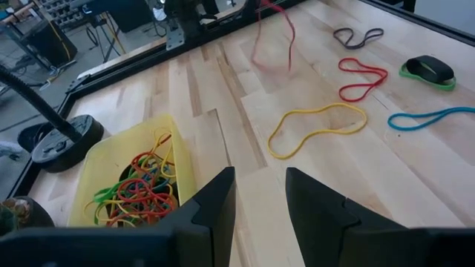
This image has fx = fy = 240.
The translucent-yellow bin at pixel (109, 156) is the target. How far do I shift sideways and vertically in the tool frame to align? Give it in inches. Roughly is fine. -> Left 8 in / down 4 in.
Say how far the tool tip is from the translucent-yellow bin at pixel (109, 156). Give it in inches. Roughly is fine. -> 12 in.
